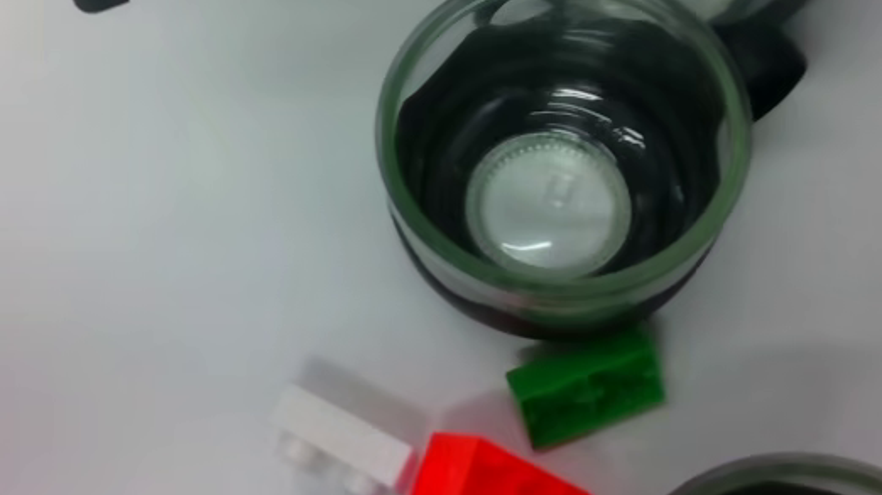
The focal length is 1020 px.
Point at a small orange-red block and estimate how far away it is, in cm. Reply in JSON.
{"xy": [470, 478], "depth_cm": 20.6}
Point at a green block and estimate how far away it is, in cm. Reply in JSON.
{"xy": [577, 392], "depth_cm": 22.0}
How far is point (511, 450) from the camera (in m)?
0.23
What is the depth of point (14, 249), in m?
0.26
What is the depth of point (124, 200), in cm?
26.3
